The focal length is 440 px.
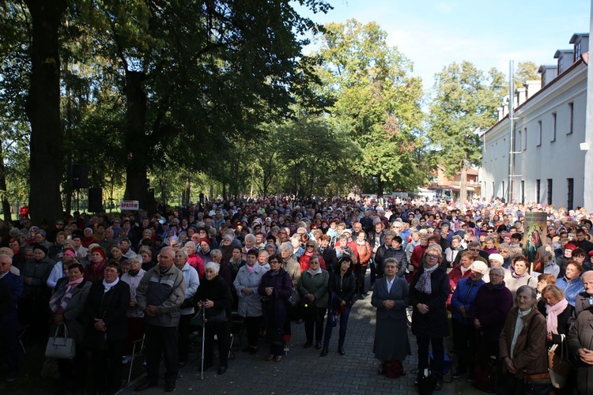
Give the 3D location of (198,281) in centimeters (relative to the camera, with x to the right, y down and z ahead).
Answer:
(-150, 130, 685)

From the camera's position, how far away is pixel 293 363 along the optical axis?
699 cm

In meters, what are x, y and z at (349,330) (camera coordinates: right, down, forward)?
(1.03, 2.57, 8.58)

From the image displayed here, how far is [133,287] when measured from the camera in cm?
657

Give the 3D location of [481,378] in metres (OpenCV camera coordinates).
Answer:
(2.53, 2.48, 6.09)

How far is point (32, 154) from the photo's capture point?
39.8ft

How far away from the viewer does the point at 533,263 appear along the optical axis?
8.58 meters

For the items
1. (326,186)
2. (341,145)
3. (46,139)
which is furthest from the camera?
(326,186)

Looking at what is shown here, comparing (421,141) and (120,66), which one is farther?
(421,141)

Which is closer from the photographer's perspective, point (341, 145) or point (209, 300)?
point (209, 300)

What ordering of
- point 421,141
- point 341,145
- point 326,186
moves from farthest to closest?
point 421,141, point 326,186, point 341,145

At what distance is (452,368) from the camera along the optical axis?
671 centimetres

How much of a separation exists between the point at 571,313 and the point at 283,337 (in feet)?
13.3

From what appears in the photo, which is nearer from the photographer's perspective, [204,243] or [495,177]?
[204,243]

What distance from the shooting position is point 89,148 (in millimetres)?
17875

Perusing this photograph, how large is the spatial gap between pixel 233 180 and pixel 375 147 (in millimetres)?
17816

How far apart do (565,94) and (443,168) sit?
28.5 m

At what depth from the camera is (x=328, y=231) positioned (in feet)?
41.6

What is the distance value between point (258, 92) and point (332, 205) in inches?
569

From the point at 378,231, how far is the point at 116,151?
37.7 feet

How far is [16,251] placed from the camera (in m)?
8.38

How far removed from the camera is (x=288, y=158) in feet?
101

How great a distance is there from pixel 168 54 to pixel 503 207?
63.3 ft
